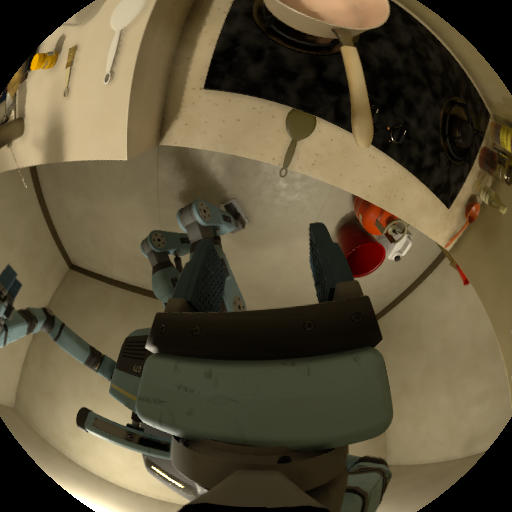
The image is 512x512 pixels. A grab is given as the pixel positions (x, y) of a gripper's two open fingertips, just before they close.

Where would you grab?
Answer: [[391, 146], [401, 121]]

